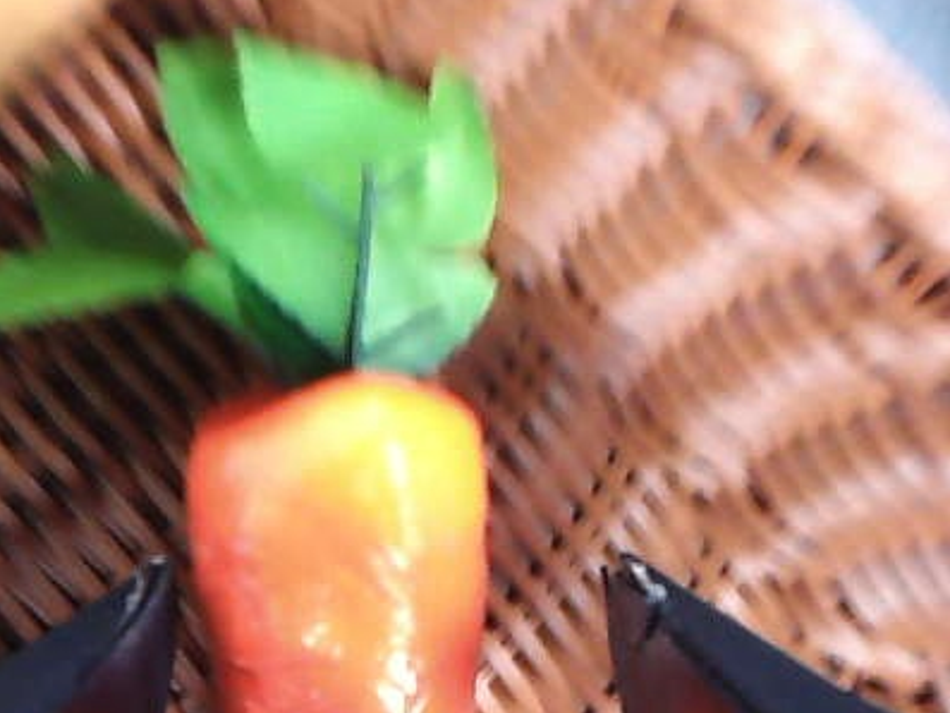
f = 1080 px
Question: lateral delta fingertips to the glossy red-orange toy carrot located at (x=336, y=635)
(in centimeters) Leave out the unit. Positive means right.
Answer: -0.7

